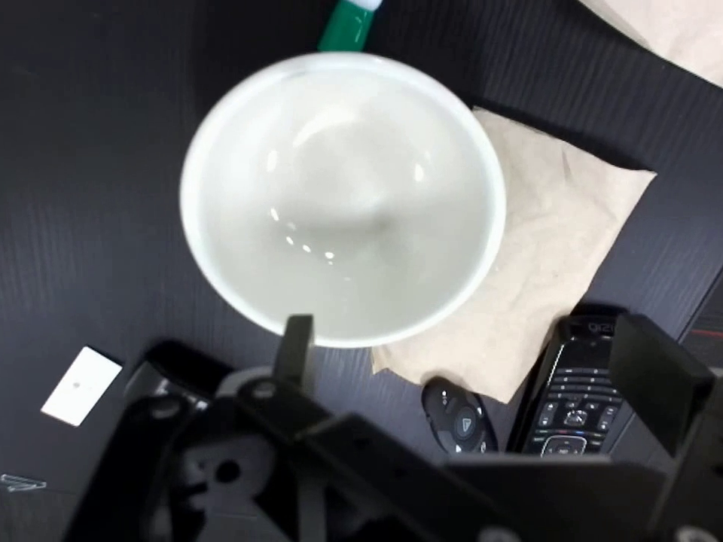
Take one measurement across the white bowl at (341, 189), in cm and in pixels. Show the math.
Physical span ~ 12.5 cm
Edges: (187, 156), (499, 242)
Span in the image = sqrt((499 - 187)**2 + (242 - 156)**2) = 324 px
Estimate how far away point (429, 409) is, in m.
0.35
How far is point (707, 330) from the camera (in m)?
1.31
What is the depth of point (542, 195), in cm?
28.0
